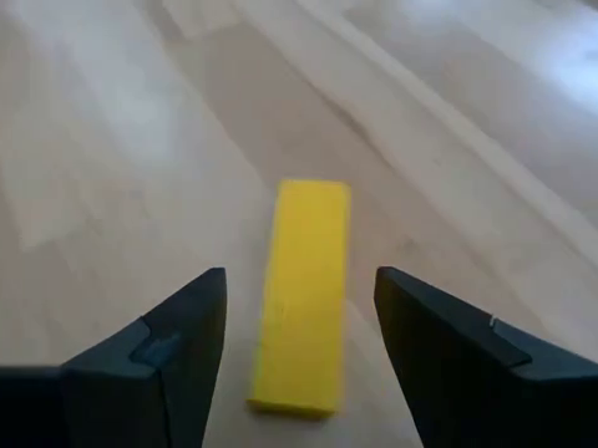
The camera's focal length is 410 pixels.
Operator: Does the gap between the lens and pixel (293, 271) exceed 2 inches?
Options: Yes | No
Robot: Yes
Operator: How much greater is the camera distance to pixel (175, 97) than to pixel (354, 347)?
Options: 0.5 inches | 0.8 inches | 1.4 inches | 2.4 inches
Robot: 2.4 inches
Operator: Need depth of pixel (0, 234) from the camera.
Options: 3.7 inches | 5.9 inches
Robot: 5.9 inches
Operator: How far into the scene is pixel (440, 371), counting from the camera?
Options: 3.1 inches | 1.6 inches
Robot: 3.1 inches
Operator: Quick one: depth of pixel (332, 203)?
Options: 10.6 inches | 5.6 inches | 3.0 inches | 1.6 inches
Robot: 5.6 inches
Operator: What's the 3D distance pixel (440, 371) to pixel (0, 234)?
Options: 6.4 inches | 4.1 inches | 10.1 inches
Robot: 6.4 inches
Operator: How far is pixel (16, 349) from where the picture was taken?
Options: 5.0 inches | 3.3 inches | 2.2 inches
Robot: 5.0 inches
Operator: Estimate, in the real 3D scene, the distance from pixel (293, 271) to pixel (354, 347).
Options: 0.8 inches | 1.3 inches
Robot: 1.3 inches
